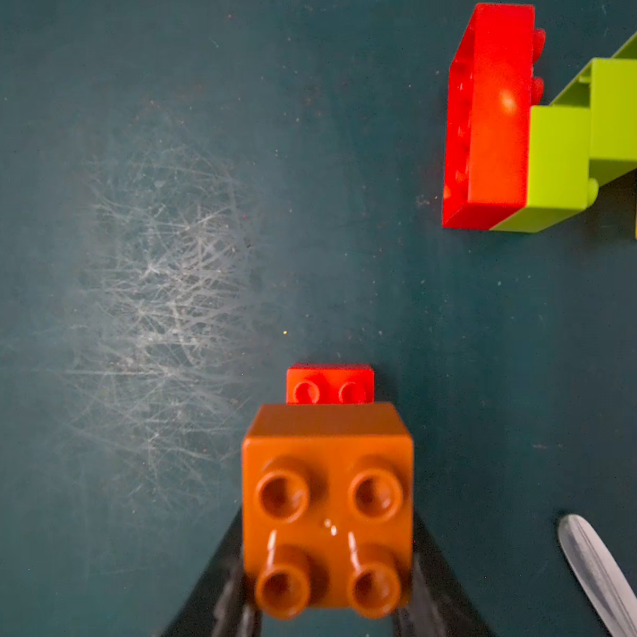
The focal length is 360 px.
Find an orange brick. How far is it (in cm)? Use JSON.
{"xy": [328, 458], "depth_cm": 6.7}
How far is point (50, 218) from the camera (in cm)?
15.4
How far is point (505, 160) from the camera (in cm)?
11.6
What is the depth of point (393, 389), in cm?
14.7
